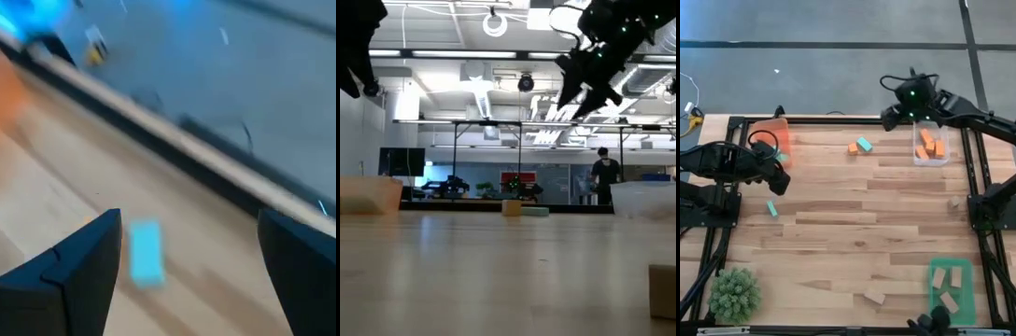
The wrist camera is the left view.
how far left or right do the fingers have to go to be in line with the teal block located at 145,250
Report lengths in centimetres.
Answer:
3.0 cm left
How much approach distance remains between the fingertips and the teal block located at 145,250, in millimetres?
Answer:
164 mm
